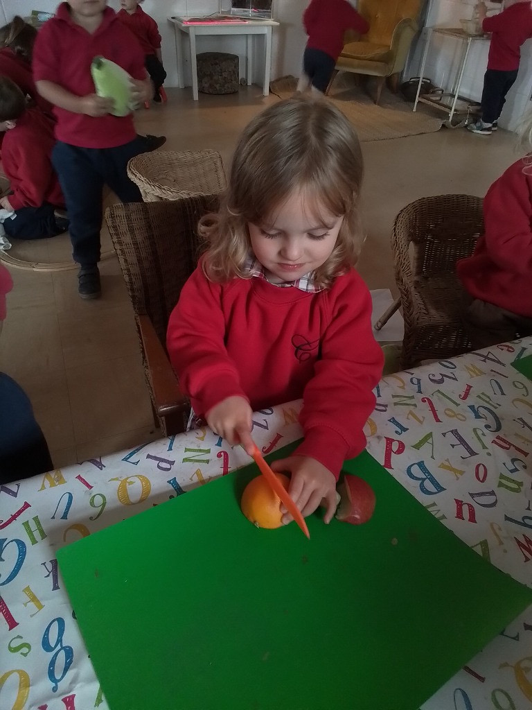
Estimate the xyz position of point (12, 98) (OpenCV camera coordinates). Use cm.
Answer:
(-118, -119, 230)

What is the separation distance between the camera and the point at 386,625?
51cm

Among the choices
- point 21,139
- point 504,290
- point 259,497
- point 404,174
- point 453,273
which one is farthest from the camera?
point 404,174

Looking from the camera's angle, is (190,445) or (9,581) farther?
(190,445)

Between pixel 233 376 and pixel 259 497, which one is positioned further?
pixel 233 376

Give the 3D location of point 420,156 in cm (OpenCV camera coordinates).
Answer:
(116, -150, 374)

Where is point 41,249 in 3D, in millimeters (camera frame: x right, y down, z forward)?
(-1165, -547, 2568)

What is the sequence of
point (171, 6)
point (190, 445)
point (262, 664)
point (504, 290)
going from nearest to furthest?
1. point (262, 664)
2. point (190, 445)
3. point (504, 290)
4. point (171, 6)

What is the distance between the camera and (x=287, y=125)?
652mm

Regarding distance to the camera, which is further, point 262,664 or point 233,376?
point 233,376

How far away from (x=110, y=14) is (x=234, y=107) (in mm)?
3073

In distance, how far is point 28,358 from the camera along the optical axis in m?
1.89

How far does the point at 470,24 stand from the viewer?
4109 millimetres

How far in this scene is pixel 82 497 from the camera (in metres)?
0.59

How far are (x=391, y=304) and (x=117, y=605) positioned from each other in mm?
1853

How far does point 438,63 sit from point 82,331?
4674 mm

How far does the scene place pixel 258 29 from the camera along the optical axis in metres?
4.63

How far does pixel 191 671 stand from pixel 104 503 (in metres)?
0.21

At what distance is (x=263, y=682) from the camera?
46cm

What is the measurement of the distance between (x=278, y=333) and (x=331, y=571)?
416mm

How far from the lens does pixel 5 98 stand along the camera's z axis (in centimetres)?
229

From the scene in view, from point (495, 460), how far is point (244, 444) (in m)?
0.36

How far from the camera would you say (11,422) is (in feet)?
2.87
